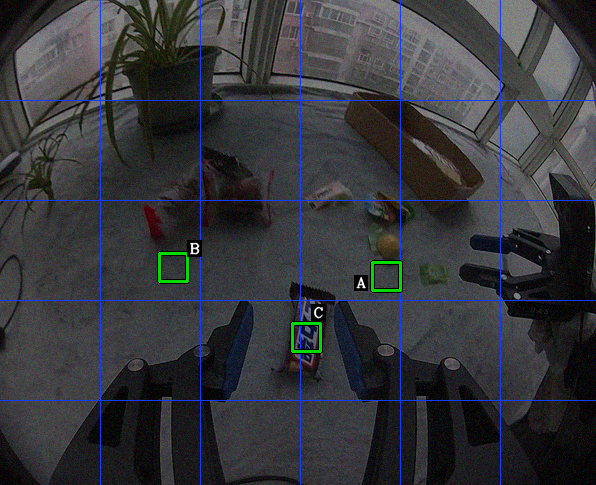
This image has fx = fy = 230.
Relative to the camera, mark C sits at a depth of 162mm.
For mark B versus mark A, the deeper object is mark A.
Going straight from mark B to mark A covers 211mm.
